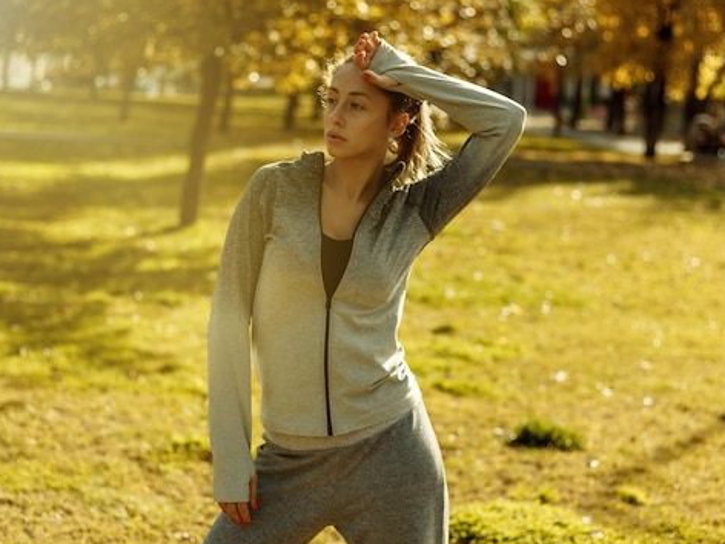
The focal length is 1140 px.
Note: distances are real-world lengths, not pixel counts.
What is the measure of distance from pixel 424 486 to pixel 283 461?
0.37 meters

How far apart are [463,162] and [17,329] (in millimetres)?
6803

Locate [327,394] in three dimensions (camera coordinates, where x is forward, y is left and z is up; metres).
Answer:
(2.88, 0.09, -0.31)

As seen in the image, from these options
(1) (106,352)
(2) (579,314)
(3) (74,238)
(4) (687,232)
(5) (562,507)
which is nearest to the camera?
(5) (562,507)

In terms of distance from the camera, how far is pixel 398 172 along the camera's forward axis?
3.08 meters

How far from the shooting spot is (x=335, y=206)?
2966 millimetres

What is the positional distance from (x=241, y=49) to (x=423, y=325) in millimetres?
4779

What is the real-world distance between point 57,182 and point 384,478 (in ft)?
59.5

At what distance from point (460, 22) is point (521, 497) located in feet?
31.3

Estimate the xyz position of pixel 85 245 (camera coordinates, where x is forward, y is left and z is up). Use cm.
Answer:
(1362, 333, 32)

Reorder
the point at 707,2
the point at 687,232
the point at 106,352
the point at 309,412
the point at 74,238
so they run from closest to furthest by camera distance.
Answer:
the point at 309,412 < the point at 106,352 < the point at 74,238 < the point at 687,232 < the point at 707,2

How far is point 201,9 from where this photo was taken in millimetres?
12804

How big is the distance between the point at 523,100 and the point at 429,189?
6654 centimetres

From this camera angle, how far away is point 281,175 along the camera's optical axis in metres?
2.93

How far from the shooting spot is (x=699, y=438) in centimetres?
722

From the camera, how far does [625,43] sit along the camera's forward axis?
2797 centimetres

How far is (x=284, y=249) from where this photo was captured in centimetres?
288

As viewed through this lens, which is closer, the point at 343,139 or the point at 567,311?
the point at 343,139

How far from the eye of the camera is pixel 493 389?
8229mm

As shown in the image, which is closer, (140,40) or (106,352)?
(106,352)

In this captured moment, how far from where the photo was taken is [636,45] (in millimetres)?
28110

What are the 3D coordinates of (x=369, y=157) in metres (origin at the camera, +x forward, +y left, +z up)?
(3.03, -0.02, 0.30)

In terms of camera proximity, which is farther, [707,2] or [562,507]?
[707,2]
